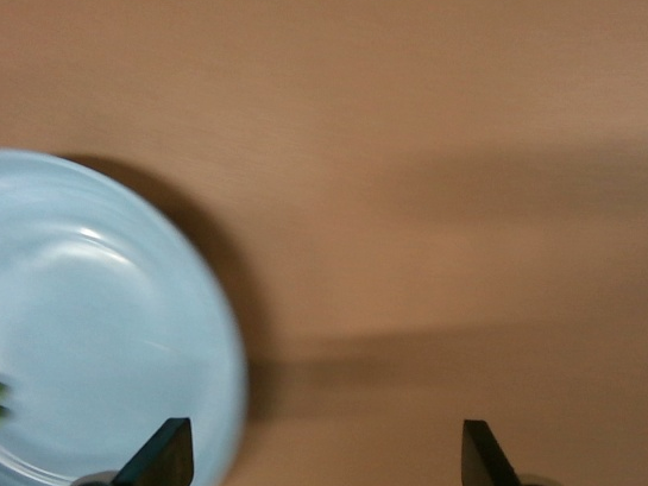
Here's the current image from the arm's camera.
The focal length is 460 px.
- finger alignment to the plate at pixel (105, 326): left 117 mm and up 29 mm
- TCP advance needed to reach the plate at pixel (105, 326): 71 mm
